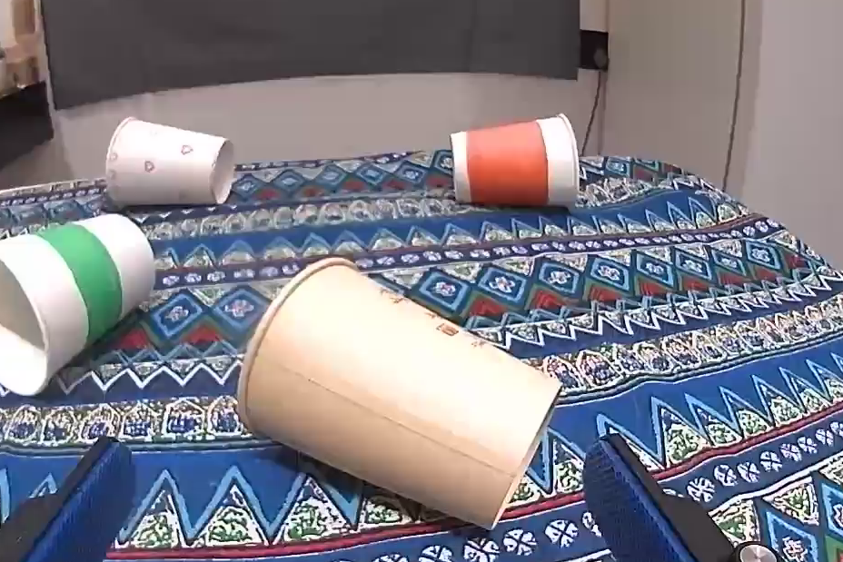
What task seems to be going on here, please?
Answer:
A gripper seems to be getting ready to pick up or sort paper cups lying on their sides.
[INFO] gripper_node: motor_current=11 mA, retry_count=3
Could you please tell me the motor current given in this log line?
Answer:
It is 11 mA.
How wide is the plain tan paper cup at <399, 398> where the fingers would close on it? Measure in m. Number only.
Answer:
0.055
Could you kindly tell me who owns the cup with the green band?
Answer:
I'm afraid the photo can't show who owns that cup.
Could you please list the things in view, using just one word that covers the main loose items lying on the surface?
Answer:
Cups
